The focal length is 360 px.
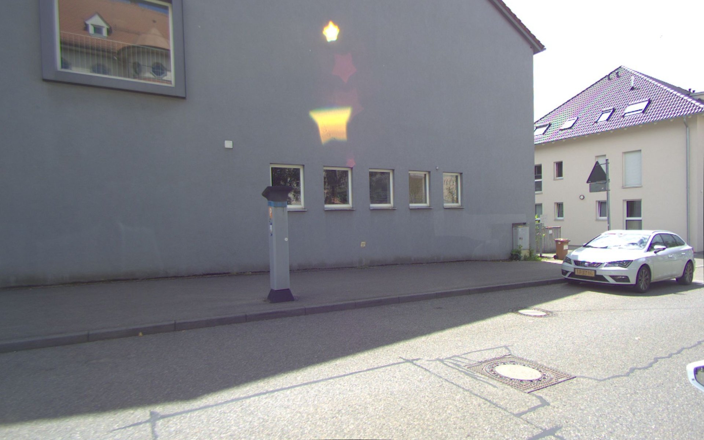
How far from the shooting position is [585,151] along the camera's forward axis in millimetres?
24738

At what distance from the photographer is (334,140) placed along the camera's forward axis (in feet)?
35.4

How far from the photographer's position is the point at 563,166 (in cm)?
2608

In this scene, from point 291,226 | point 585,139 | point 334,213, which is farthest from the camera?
point 585,139

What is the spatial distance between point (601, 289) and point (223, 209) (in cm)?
917

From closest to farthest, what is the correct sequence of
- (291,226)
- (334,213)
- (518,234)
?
1. (291,226)
2. (334,213)
3. (518,234)

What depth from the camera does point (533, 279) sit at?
9.48 meters

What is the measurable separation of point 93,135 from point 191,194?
89.1 inches

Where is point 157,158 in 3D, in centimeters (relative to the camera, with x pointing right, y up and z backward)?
(-459, 142, -841)

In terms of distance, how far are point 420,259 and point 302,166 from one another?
5006mm

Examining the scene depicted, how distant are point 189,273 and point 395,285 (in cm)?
474

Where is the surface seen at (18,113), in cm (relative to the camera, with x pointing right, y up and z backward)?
(-670, 208, -718)

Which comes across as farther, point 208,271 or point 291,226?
point 291,226

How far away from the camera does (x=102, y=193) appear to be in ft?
25.8

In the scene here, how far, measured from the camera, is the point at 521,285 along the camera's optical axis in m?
8.85

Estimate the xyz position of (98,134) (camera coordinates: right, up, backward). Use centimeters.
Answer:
(-555, 184, -780)

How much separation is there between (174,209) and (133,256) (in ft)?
4.36

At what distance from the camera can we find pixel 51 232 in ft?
24.4

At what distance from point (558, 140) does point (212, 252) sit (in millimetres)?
26120

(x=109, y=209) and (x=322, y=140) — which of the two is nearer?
(x=109, y=209)

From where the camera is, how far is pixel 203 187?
891 centimetres

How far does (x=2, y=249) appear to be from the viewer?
707 centimetres

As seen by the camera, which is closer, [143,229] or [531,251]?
[143,229]
